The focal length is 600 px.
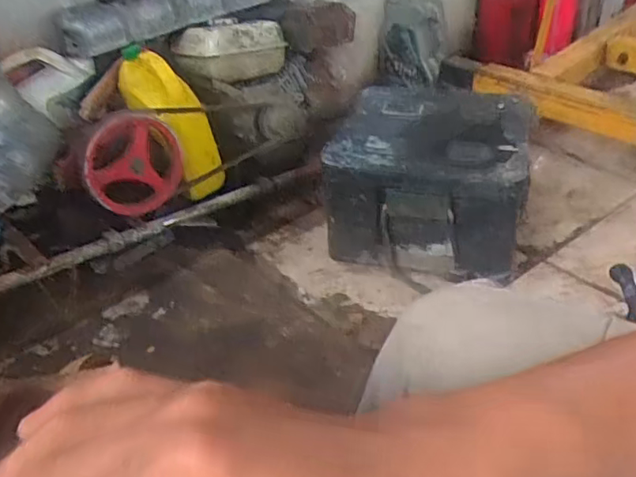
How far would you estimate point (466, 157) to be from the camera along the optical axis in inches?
42.56

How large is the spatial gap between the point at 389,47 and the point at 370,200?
2.420 ft

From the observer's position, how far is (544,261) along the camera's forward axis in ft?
3.896

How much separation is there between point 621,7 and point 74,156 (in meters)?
1.915

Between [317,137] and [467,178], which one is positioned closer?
[467,178]

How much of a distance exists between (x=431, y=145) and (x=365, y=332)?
36.5 centimetres

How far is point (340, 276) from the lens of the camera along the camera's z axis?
1196 millimetres

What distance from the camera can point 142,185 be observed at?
3.595 ft

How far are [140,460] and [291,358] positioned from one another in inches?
30.73

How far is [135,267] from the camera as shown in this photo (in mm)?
1194

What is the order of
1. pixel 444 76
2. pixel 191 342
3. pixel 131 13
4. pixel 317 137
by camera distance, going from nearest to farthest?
pixel 191 342 < pixel 131 13 < pixel 317 137 < pixel 444 76

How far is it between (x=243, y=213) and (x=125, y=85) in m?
0.342

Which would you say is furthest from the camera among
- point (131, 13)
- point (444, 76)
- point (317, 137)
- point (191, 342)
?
point (444, 76)

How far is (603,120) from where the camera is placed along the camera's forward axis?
1290mm

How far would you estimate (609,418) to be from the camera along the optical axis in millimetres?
223

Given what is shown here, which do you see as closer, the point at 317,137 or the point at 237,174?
the point at 237,174

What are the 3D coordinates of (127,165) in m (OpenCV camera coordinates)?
(-0.338, -0.130, 1.070)

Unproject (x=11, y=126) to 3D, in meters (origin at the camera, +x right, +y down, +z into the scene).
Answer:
(-0.488, -0.178, 0.961)

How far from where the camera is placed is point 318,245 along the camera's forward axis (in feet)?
4.190

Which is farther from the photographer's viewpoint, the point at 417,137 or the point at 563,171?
the point at 563,171

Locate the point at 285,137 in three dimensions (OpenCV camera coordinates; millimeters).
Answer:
(-72, -224, 1342)

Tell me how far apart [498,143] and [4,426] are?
3.425 ft

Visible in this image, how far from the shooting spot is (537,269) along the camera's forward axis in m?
1.161
